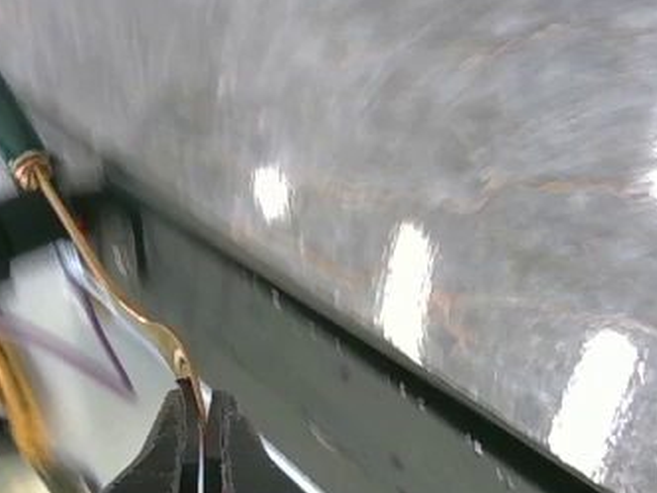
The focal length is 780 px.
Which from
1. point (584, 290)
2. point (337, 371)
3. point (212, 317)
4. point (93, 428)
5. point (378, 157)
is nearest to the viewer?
point (584, 290)

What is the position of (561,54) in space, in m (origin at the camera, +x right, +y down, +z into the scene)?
(0.070, -0.059, 0.253)

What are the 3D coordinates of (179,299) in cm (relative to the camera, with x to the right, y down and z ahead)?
(-10.0, 3.6, 50.6)

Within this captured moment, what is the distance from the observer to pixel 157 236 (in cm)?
49.7

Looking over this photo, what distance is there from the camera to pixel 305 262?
389 mm

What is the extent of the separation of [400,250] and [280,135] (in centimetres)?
8.1

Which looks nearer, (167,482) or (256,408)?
(167,482)

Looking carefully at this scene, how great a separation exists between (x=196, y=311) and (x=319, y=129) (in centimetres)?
19.4

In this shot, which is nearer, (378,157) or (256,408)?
(378,157)

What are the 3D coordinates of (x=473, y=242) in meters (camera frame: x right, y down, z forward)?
(0.054, -0.001, 0.307)

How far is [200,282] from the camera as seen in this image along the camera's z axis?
1.562 feet

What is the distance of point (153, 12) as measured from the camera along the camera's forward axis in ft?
1.333

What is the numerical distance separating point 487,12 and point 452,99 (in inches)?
1.33

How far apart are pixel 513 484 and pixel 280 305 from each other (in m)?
0.151

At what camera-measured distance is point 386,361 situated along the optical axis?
0.372 m

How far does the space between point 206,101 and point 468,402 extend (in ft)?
0.646

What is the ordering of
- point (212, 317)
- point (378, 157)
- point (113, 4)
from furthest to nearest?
point (212, 317), point (113, 4), point (378, 157)

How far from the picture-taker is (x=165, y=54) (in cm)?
41.2

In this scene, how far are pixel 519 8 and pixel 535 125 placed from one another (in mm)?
38

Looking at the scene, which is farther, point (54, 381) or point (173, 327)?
point (54, 381)

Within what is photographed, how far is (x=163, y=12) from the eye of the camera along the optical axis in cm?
39.9

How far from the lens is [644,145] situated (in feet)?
0.804

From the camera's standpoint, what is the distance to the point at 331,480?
44.7 cm
